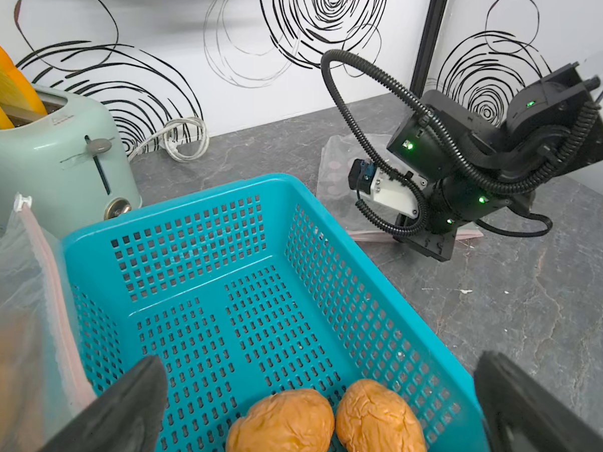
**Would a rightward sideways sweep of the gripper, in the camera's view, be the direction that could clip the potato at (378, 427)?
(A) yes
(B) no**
A

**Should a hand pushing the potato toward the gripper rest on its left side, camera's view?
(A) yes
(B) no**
B

